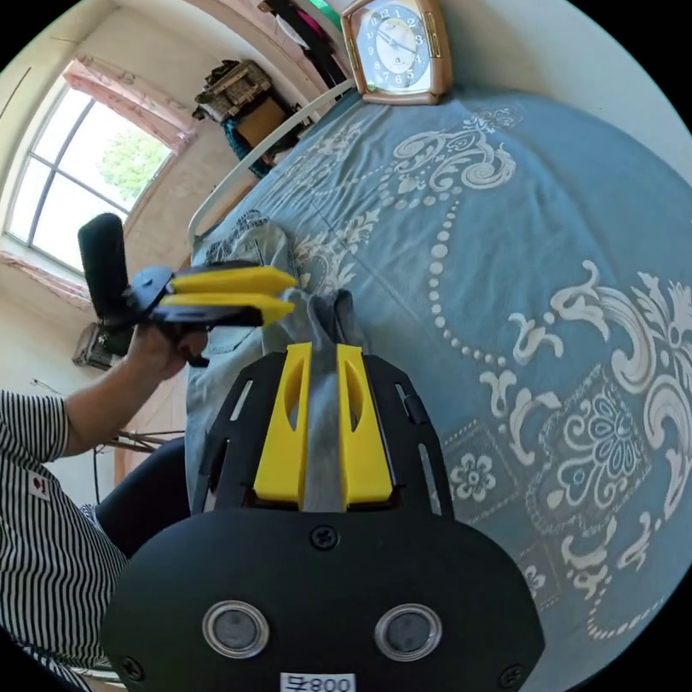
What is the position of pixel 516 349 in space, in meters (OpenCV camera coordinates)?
(0.159, 0.002, 0.192)

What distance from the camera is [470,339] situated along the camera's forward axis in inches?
8.61

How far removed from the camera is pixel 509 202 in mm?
235

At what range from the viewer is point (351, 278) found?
1.082 feet

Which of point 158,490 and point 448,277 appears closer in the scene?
point 448,277

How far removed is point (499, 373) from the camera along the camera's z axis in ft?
0.64

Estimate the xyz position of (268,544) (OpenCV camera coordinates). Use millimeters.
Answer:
(-16, 44, 40)

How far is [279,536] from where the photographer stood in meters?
0.04

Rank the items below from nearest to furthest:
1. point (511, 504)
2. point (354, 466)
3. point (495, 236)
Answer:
point (354, 466), point (511, 504), point (495, 236)

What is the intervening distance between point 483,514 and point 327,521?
0.19 meters

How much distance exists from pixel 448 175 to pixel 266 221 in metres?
0.36

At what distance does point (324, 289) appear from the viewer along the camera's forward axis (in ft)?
1.15

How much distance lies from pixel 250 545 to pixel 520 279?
0.938ft

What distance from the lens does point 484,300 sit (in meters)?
0.22

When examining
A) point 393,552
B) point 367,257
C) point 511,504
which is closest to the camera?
point 393,552

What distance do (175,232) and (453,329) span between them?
3.55 metres

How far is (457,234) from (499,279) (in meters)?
0.08

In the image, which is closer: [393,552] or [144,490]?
[393,552]

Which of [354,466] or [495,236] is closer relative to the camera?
[354,466]

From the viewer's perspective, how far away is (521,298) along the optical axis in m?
0.20

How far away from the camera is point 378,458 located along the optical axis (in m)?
0.07

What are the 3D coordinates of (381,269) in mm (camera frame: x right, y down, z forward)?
(48, -101, 308)

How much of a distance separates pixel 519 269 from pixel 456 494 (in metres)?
0.23
